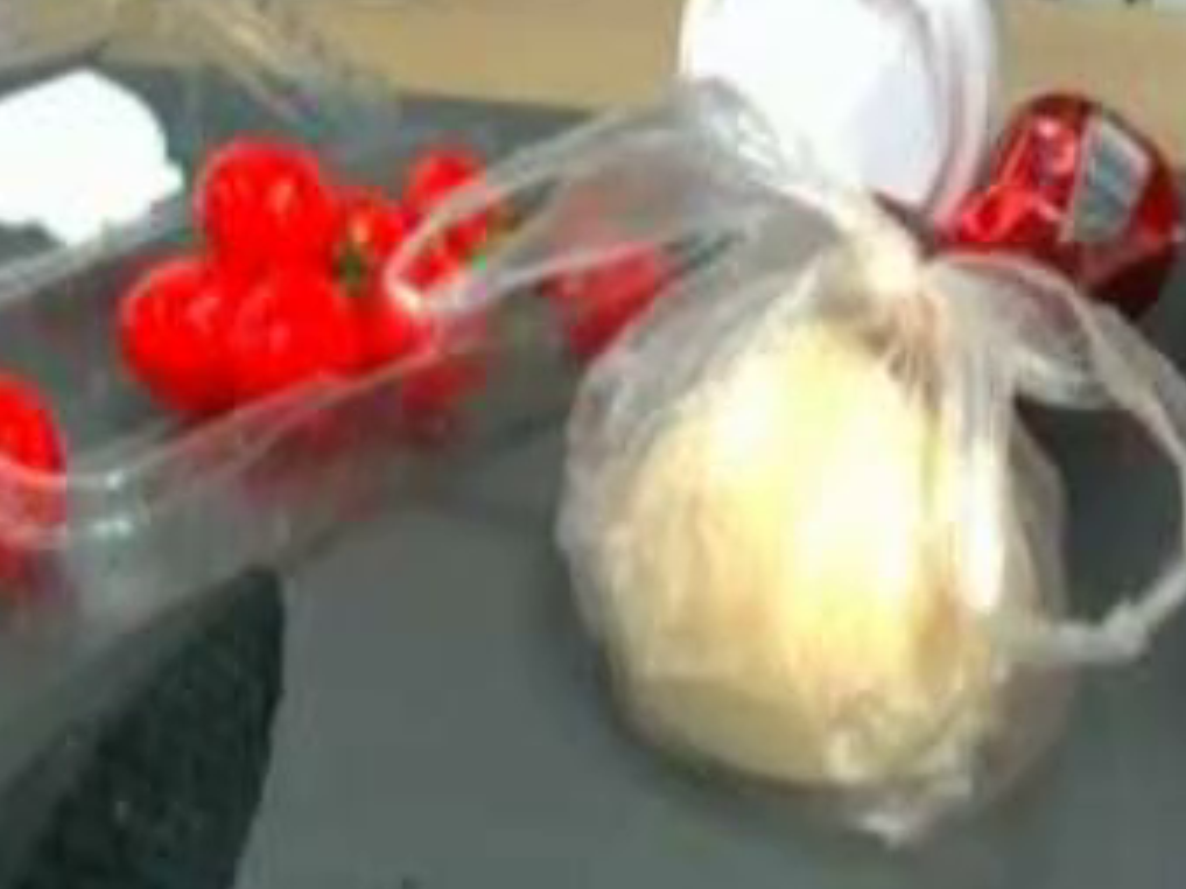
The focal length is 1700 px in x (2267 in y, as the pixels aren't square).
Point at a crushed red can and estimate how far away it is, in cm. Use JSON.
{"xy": [1072, 194], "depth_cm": 44.6}
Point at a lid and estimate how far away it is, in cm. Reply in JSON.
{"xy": [841, 12], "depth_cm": 46.6}
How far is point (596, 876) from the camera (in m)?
0.29
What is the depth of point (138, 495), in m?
0.32
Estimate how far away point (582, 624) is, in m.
0.35
